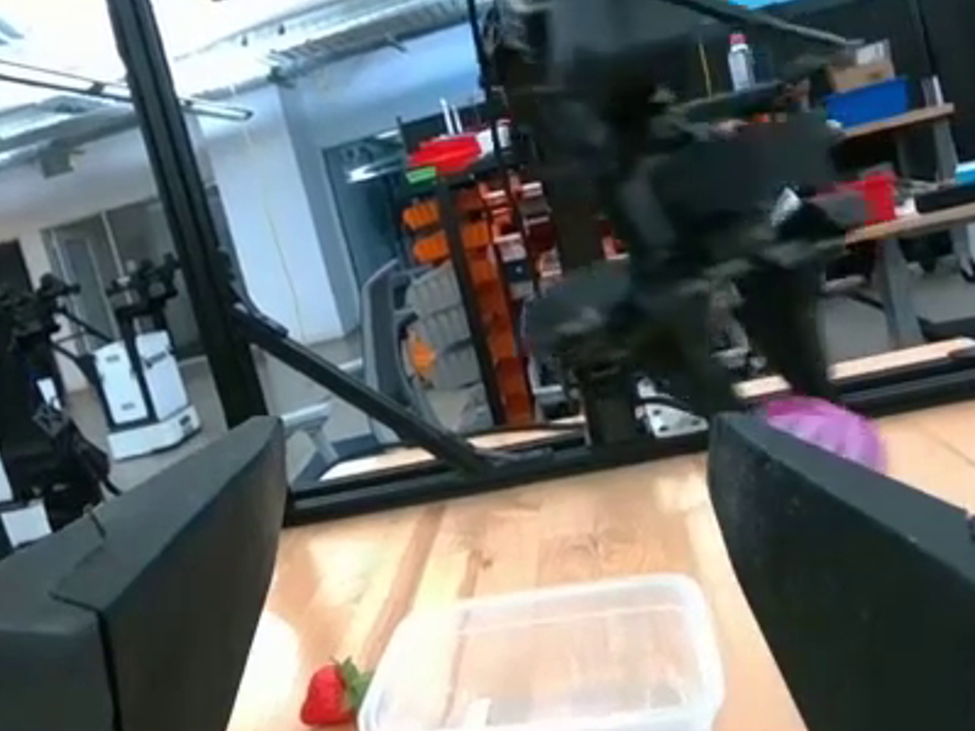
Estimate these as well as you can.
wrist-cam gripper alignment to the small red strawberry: 6.0 centimeters to the left; 31.9 centimeters down.
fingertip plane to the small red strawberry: 26.4 centimeters.
